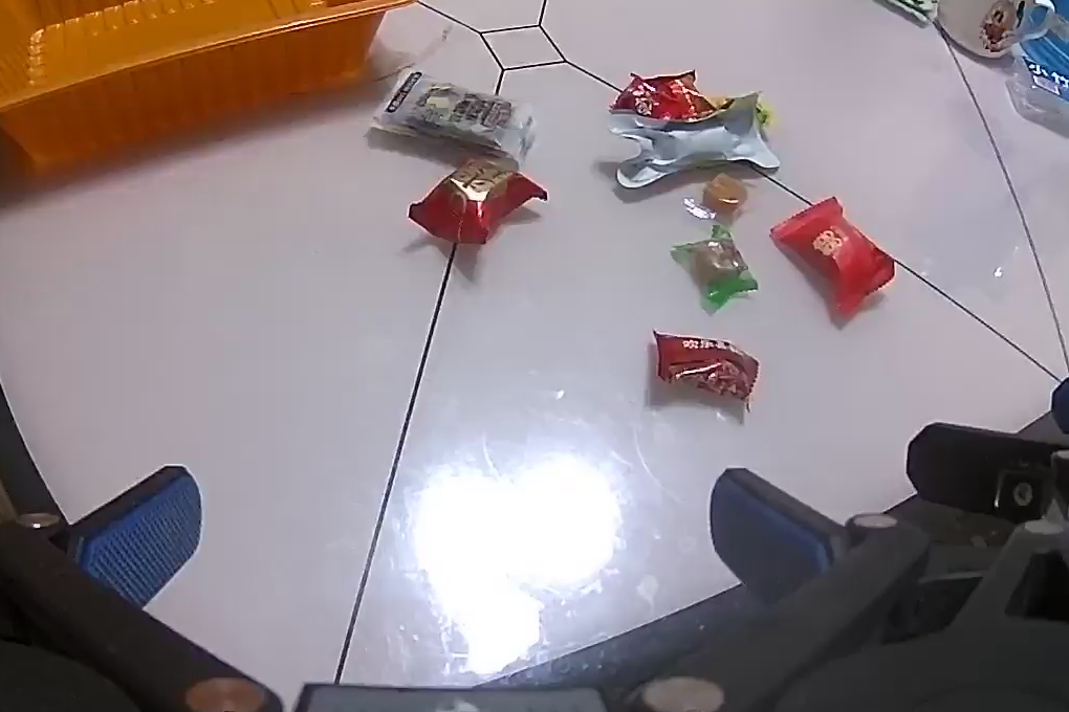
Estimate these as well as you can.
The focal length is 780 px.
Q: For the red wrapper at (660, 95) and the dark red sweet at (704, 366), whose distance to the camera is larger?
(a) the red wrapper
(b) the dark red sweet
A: a
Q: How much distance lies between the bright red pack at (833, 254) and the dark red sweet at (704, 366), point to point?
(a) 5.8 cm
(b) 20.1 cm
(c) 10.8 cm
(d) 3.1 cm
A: c
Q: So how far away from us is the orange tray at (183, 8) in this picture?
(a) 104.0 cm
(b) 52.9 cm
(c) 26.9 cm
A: b
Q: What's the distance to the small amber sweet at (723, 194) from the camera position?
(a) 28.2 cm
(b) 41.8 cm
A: b
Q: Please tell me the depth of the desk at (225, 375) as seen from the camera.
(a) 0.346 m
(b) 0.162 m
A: a
